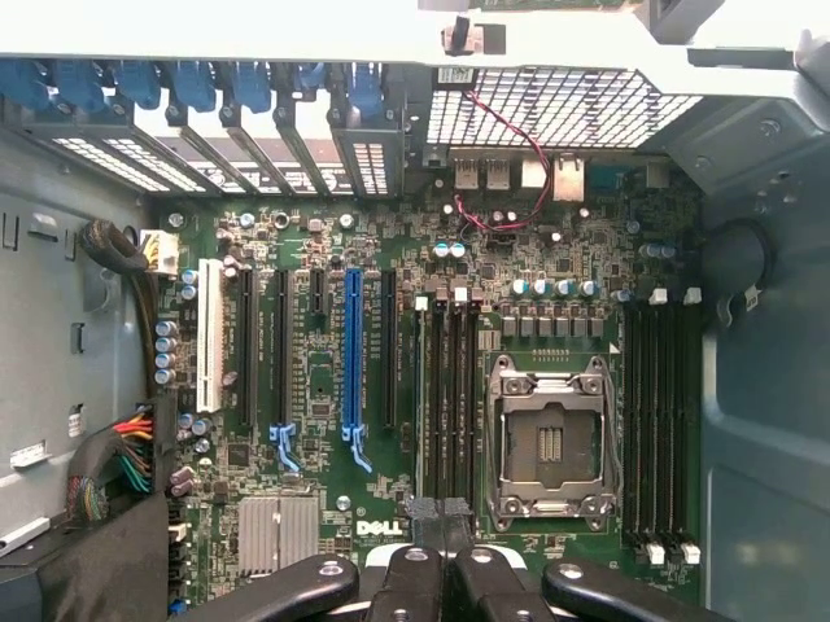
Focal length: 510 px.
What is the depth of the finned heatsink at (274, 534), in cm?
29.0
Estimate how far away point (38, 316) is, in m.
0.214
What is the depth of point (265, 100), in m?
0.187
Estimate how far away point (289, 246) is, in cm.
30.3
